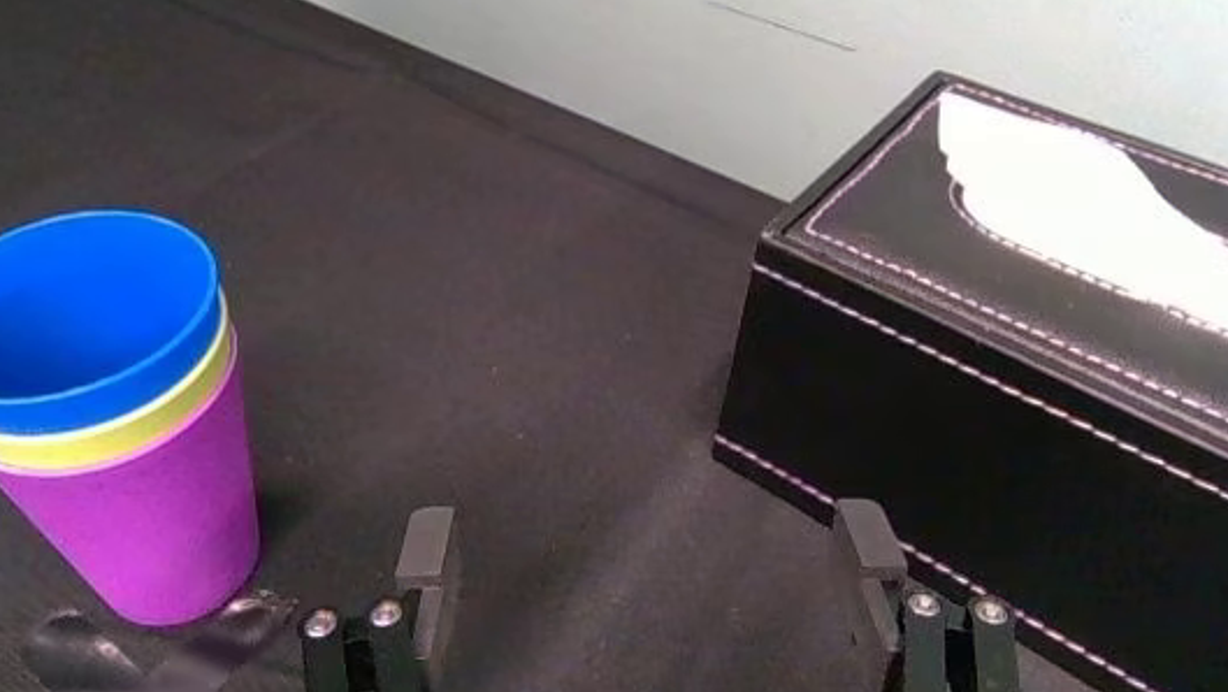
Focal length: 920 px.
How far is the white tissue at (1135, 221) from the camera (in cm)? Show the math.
Real size ~ 3.2 cm
Opposite edges: (1106, 290), (1152, 183)
Size in the image = sqrt((1152 - 1106)**2 + (290 - 183)**2) = 116 px
Depth = focal length * real size / size in the image = 920 * 3.2 / 116 = 25.4 cm
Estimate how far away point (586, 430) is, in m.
0.313
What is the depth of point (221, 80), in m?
0.479
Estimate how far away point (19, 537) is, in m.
0.272
